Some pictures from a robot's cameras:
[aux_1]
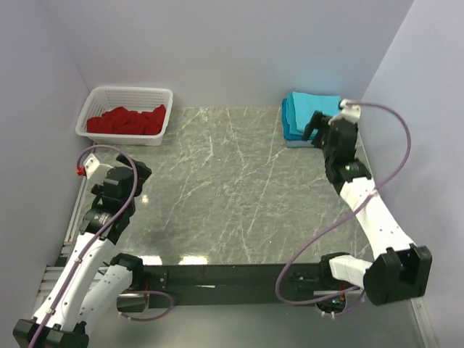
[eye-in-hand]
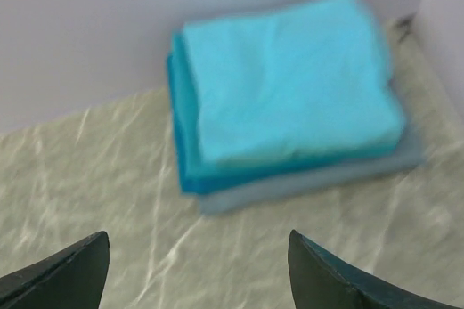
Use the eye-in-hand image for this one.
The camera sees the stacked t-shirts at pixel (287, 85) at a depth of 38.1 centimetres.
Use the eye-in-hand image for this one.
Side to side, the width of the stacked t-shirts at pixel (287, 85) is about 24.7 centimetres.
